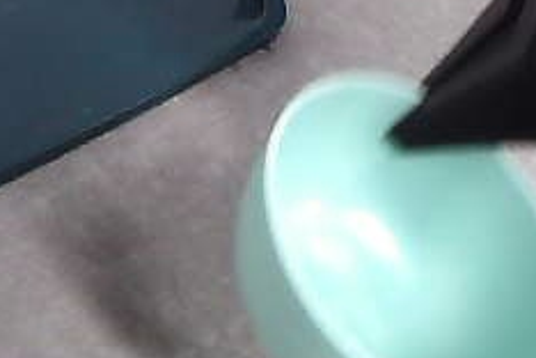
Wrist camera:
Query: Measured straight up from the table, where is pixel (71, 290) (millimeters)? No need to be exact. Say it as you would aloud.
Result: Zero millimetres.
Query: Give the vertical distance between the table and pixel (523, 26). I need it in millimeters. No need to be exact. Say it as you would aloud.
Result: One hundred fifty-eight millimetres.
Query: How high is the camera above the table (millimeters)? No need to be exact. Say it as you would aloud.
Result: Three hundred forty-four millimetres.
